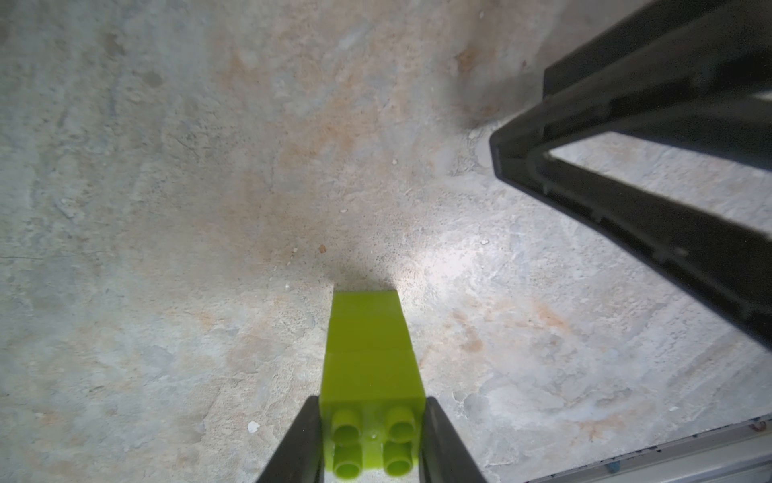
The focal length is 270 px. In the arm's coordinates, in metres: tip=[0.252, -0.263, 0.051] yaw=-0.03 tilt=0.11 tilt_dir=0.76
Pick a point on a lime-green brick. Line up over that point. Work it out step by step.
Lime-green brick: pixel (374, 398)
Spot straight below the gripper: (375, 407)
Error right in the image: about 0.000 m
Error up in the image: about 0.016 m
Image right, in the arm's axes = (cos(yaw), sin(yaw)) = (cos(-0.03), sin(-0.03)) = (1.000, -0.030)
Image up, in the arm's axes = (-sin(yaw), cos(yaw)) = (0.030, 1.000)
Move = error right * image right + error up * image up = 0.000 * (1.000, -0.030) + 0.016 * (0.030, 1.000) = (0.000, 0.016) m
Target = tip + move = (0.252, -0.263) + (0.000, 0.016) = (0.252, -0.247) m
Length of the move = sqrt(0.000^2 + 0.016^2) = 0.016 m
Lined up to begin with (within 0.02 m)? 0.016 < 0.02, so yes
